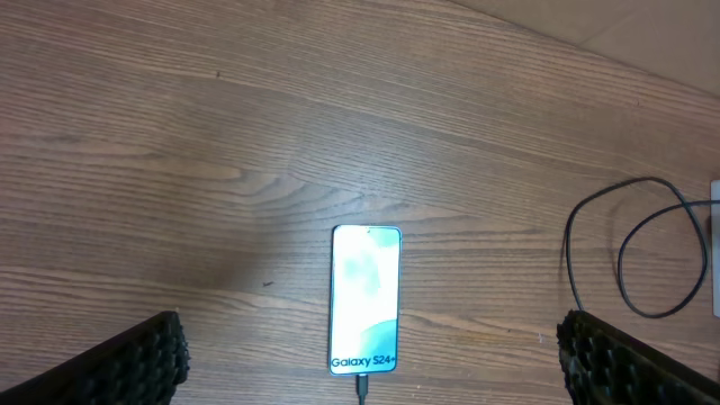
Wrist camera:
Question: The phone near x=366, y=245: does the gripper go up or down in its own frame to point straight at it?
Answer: down

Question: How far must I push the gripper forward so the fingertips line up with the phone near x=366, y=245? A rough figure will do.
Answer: 26 centimetres

